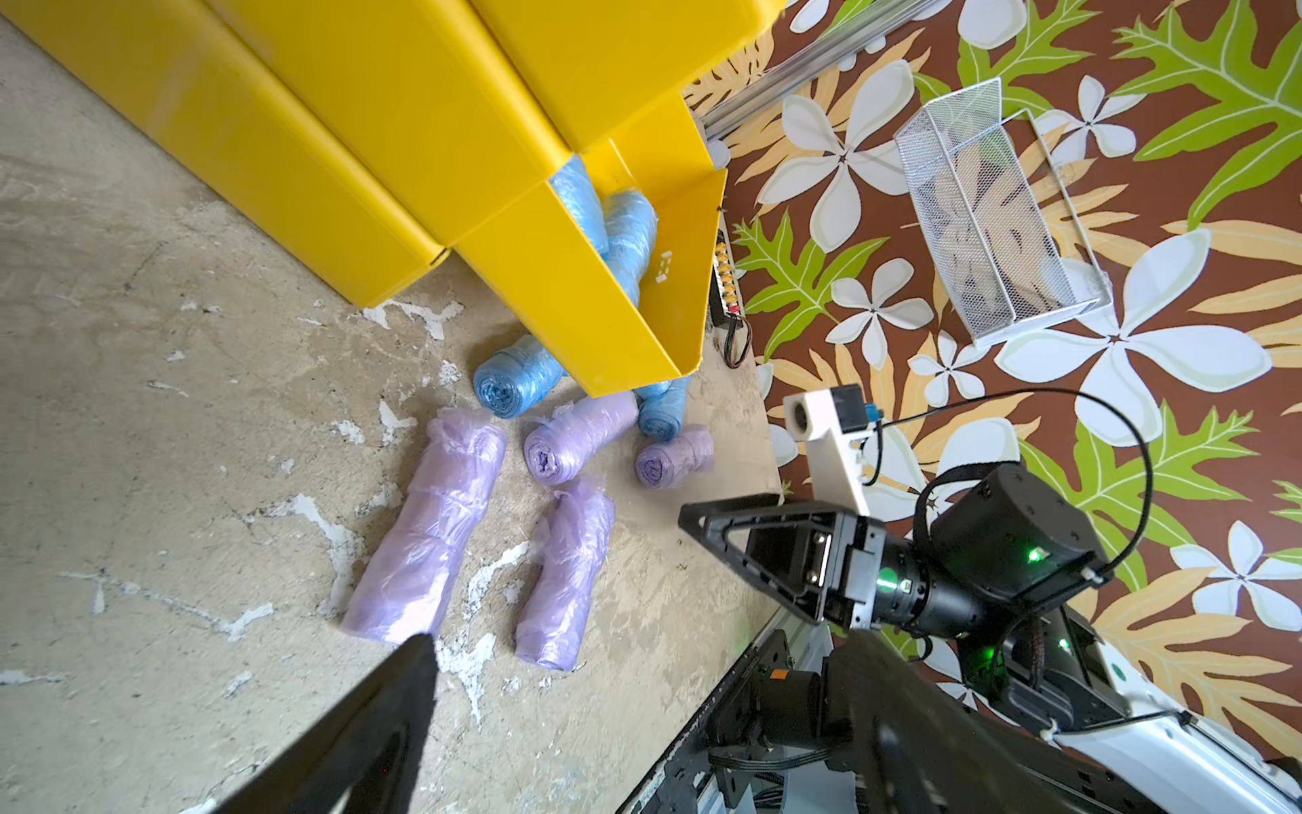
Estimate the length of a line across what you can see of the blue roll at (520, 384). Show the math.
Physical size ≈ 3.7 cm
Endpoints: (495, 352), (536, 403)
Size in the image = √((536 - 495)² + (403 - 352)²) = 65 px
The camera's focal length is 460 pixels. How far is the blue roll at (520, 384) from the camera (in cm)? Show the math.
Distance from the camera = focal length × physical size / size in the image = 460 × 3.7 / 65 = 26.2 cm
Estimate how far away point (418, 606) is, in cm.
19.8
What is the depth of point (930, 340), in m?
0.66
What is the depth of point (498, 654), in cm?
25.8
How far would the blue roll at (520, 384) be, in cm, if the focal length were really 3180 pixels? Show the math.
Distance from the camera = focal length × physical size / size in the image = 3180 × 3.7 / 65 = 181.0 cm
